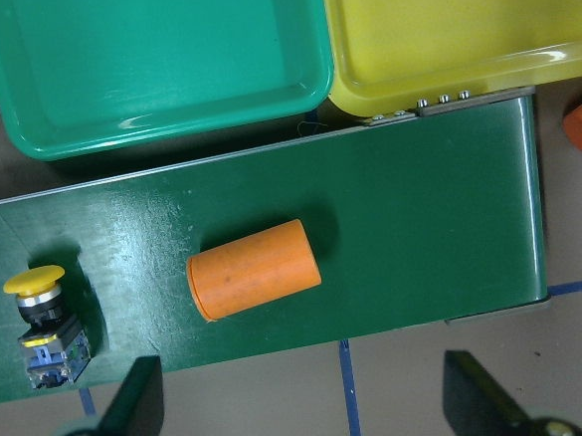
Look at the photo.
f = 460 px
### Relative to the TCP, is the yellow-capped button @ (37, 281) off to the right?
no

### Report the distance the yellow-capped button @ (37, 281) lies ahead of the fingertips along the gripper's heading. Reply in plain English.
Along the tool axis, the yellow-capped button @ (37, 281) sits beyond the tool tip by 5.6 in.

